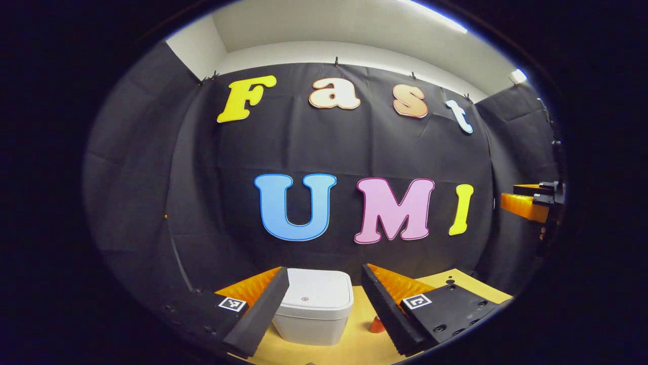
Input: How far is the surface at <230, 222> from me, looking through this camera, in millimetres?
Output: ~644 millimetres
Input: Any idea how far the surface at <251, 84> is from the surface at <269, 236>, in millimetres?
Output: ~872 millimetres
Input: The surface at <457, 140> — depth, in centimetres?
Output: ~63.6 centimetres
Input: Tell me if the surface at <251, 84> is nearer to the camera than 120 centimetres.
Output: yes
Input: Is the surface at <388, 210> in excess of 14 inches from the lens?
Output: yes
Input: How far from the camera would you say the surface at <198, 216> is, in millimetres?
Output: ~583 millimetres
